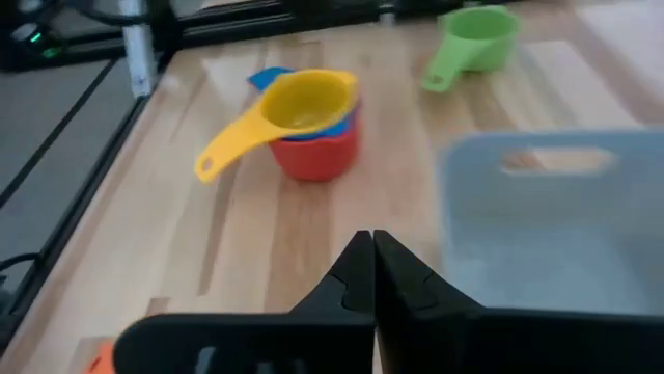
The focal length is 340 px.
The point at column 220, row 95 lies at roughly 16.0 in from the camera.
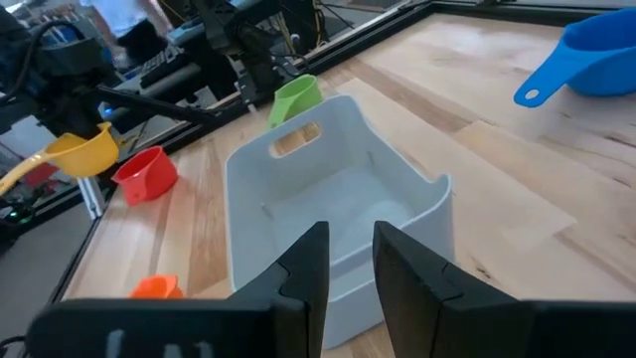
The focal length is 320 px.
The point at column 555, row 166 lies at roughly 10.1 in from the camera.
